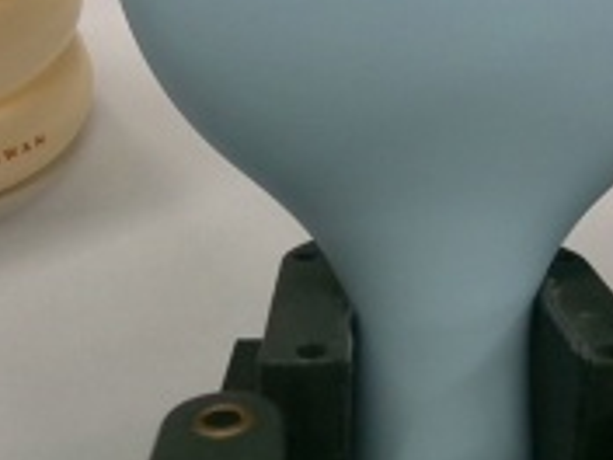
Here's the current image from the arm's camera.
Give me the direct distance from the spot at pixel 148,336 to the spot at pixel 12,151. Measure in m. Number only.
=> 0.069
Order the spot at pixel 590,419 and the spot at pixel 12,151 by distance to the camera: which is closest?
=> spot at pixel 590,419
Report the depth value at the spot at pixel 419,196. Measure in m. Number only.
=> 0.085
